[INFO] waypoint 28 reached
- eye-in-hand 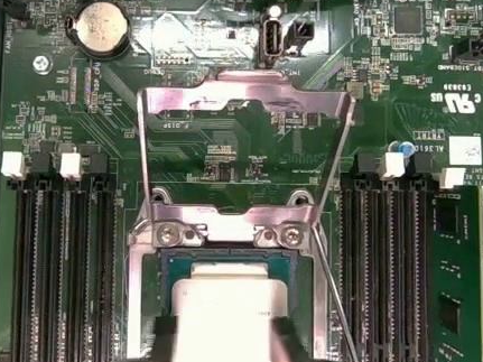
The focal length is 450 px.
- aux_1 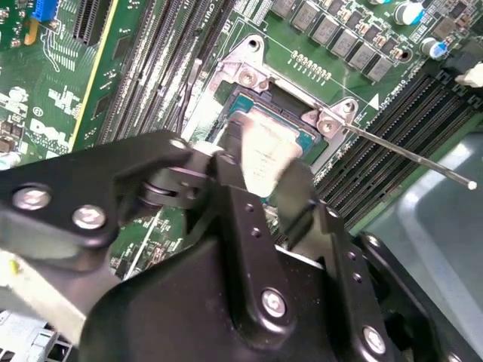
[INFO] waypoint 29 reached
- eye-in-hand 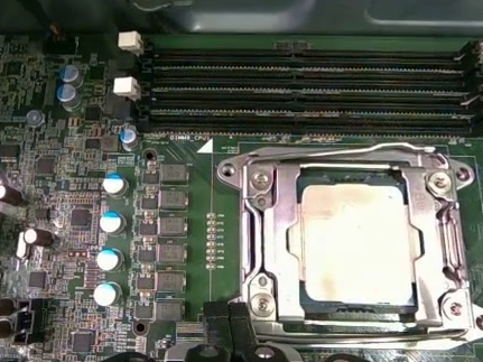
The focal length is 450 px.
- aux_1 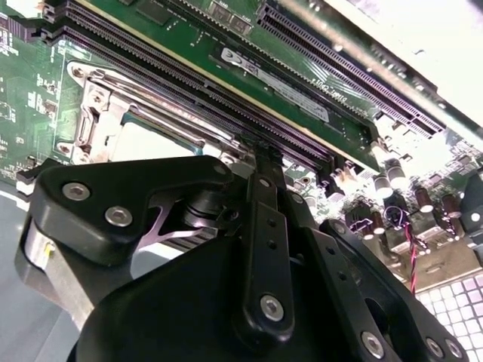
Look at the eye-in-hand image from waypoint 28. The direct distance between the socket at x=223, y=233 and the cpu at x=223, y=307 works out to 2.6 cm.
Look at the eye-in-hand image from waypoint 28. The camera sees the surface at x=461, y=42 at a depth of 18.1 cm.
